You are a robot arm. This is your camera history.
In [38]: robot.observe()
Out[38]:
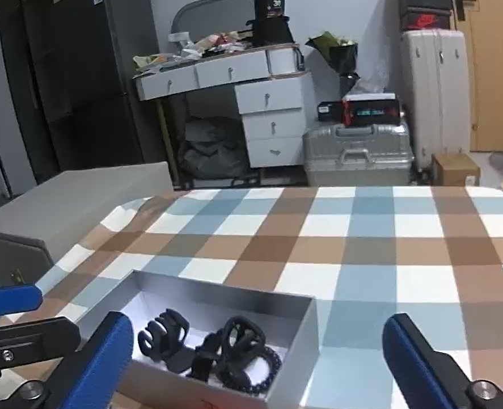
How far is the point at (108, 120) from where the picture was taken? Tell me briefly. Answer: I'd estimate 2.05 m.
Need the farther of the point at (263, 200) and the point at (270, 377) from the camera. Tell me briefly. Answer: The point at (263, 200), I'd say.
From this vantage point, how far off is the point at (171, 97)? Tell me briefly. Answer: 2.13 m.
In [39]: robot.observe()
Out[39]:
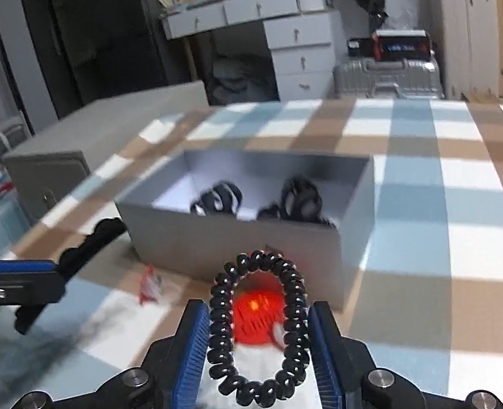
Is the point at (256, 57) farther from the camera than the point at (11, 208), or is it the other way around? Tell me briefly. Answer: Looks like the point at (256, 57).
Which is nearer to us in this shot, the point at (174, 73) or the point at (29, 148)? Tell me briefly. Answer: The point at (29, 148).
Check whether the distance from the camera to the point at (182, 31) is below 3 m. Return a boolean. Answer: true
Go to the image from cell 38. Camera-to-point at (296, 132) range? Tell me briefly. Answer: The depth is 1.76 m.
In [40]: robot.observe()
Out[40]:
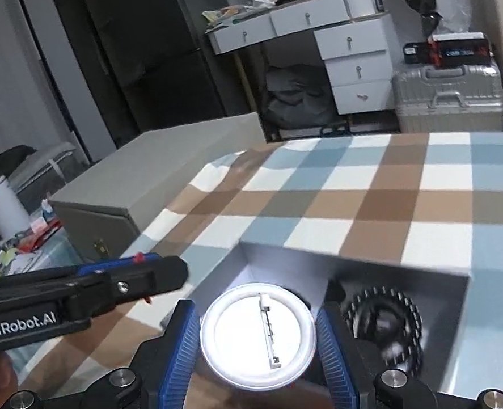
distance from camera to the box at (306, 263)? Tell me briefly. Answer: About 0.25 m from the camera.
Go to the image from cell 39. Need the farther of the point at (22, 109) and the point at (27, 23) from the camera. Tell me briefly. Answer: I think the point at (22, 109).
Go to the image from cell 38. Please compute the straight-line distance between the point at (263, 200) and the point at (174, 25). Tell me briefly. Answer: That's roughly 1.97 m.
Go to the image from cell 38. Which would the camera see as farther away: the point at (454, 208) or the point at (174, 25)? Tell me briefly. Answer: The point at (174, 25) is farther.
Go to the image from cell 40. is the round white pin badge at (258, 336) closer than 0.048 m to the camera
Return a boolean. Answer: false
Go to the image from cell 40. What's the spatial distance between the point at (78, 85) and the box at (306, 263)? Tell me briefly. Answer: They're about 3.06 m apart.
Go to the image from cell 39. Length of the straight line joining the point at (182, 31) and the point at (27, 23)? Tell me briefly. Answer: Approximately 1.60 m.
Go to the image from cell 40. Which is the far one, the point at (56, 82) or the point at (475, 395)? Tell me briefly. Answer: The more distant is the point at (56, 82).
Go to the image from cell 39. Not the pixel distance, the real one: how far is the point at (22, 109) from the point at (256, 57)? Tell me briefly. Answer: approx 2.28 m
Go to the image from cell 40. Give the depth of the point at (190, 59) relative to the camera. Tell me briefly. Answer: The depth is 1.96 m.
